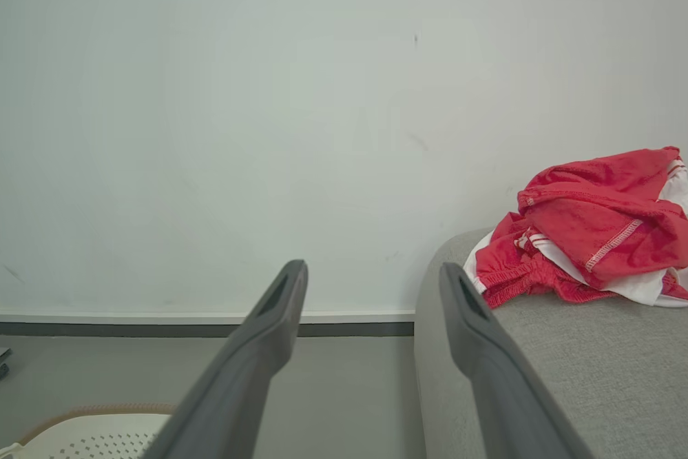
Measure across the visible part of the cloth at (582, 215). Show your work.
Actual span ≈ 13.8 cm
Edges: (574, 162), (595, 299)
Span in the image = √((595 - 574)² + (299 - 162)²) = 139 px
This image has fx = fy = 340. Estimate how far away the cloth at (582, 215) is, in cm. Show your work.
Distance = focal length · actual span / span in the image = 340 · 13.8 / 139 = 33.8 cm
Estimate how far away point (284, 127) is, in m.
0.563
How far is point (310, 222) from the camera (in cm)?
64.7
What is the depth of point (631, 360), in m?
0.256
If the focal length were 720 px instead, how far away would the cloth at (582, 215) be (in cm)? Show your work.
Distance = focal length · actual span / span in the image = 720 · 13.8 / 139 = 71.5 cm
